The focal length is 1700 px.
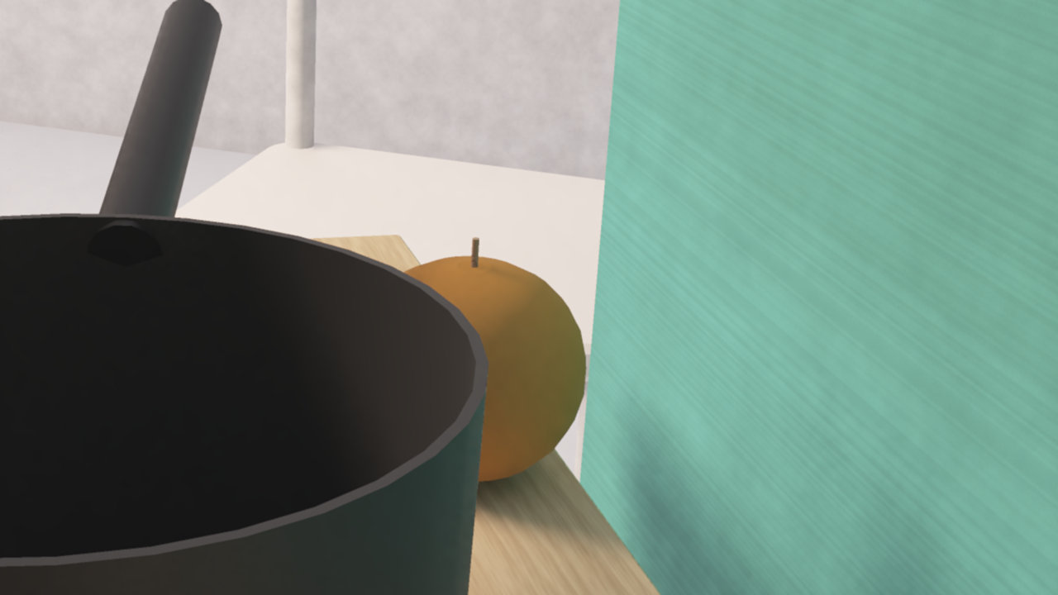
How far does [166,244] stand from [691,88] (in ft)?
1.11

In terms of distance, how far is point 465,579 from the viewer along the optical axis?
401 mm

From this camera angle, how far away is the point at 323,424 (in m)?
0.49

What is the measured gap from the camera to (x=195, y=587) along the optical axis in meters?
0.32

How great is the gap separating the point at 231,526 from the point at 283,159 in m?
1.13

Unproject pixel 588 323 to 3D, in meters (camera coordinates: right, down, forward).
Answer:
(0.045, 0.020, 1.276)

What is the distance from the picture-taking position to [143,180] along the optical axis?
1.664ft

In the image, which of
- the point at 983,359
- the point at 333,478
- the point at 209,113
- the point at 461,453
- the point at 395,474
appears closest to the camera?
the point at 395,474

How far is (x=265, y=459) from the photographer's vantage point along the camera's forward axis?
50.4cm

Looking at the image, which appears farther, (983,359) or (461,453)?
(983,359)

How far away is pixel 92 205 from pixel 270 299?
2.49 meters

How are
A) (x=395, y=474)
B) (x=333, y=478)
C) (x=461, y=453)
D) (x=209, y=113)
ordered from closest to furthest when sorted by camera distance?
(x=395, y=474), (x=461, y=453), (x=333, y=478), (x=209, y=113)

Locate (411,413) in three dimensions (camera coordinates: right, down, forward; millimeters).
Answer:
(-32, 32, 461)

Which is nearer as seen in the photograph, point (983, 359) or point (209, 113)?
point (983, 359)

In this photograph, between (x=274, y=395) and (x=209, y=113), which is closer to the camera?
(x=274, y=395)

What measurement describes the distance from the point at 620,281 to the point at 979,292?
327mm

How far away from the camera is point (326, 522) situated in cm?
33.2

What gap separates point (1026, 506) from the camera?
1.758ft

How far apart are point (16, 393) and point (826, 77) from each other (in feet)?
1.06

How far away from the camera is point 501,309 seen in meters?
0.56

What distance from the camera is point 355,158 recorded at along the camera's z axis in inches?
64.59

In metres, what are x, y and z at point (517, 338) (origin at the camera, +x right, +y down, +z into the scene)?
(-0.004, 0.014, 0.560)

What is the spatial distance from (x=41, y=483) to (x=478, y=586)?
0.448 ft
